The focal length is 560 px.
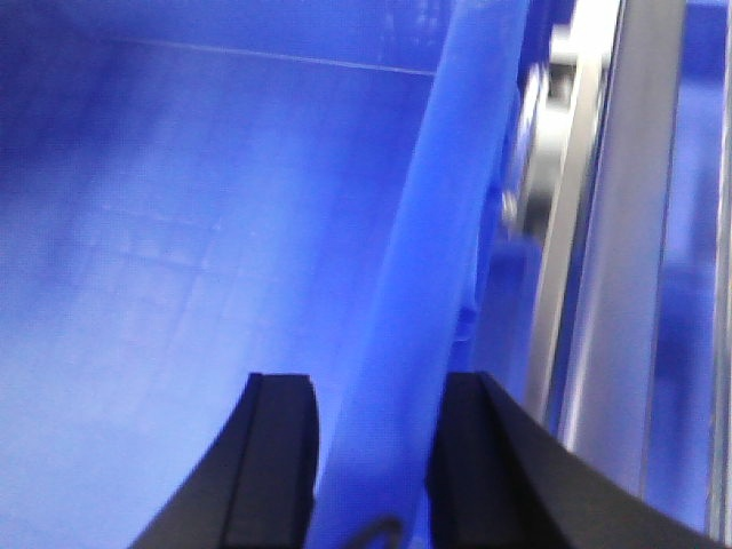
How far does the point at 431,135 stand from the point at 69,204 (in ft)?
0.81

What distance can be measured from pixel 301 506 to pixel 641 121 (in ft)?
1.01

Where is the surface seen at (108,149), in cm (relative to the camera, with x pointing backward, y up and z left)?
(-32.3, 6.0, 14.6)

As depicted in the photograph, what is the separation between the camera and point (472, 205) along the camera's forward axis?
132 mm

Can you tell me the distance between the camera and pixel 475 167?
0.14 meters

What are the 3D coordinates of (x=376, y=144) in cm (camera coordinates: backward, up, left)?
(-30.6, 6.0, -0.6)

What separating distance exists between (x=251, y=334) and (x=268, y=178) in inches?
3.33

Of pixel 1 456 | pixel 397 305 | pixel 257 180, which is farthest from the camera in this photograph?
pixel 257 180

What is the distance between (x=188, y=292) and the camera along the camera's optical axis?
0.28 meters

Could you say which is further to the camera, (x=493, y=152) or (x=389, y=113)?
(x=389, y=113)

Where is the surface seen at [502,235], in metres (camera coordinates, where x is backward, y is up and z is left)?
(-0.291, 0.011, -0.071)

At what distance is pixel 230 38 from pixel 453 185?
0.25 metres

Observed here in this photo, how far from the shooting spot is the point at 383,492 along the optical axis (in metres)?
0.09

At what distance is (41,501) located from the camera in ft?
0.84

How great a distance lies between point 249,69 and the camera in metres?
0.34

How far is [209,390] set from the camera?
262 millimetres

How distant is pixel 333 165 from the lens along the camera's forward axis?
0.978ft

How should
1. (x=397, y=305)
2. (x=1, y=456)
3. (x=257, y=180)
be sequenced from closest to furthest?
1. (x=397, y=305)
2. (x=1, y=456)
3. (x=257, y=180)

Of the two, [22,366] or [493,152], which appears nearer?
[493,152]

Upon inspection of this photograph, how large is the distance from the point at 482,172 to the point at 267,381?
0.237ft

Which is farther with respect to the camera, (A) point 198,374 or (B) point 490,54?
(A) point 198,374

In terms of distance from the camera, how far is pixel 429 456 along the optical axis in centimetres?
9.4

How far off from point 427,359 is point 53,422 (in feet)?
0.78
